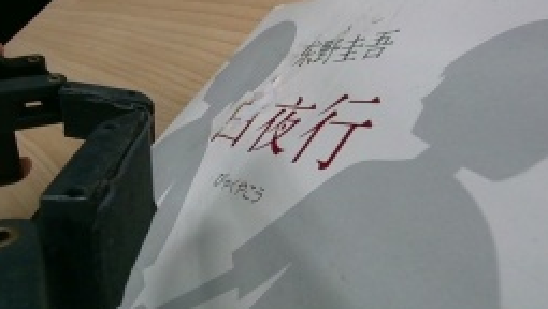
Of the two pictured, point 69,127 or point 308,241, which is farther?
point 69,127

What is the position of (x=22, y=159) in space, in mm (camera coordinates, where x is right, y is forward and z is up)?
(-117, 211, -3)

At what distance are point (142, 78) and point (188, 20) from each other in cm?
5.2

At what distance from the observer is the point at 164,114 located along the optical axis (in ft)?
0.827

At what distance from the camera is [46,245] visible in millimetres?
74

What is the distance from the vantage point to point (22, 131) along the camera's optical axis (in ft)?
1.016

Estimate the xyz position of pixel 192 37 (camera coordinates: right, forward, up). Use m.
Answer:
(-0.051, 0.286, 0.074)

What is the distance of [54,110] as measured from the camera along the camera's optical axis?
188 millimetres

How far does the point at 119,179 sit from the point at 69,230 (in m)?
0.013

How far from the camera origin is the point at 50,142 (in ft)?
0.946

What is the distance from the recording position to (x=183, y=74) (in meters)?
0.266

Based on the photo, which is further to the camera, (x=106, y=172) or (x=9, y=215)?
(x=9, y=215)

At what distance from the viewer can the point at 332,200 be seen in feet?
0.317

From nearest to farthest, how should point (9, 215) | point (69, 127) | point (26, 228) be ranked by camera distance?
point (26, 228)
point (69, 127)
point (9, 215)

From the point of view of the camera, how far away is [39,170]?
0.902 ft

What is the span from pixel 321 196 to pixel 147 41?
248 millimetres

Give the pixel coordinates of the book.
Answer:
(454, 181)
